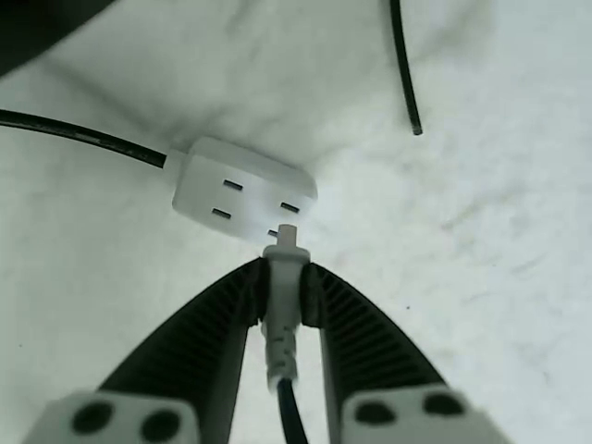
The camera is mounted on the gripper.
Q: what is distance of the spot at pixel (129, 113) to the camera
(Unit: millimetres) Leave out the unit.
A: 154
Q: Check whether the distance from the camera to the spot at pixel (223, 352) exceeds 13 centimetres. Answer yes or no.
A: No
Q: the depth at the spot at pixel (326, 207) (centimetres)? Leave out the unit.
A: 17.0
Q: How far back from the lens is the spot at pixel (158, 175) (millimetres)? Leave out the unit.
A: 163
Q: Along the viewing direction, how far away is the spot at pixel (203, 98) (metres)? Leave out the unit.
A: 0.152
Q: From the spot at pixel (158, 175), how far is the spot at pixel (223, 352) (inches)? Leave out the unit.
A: 3.6
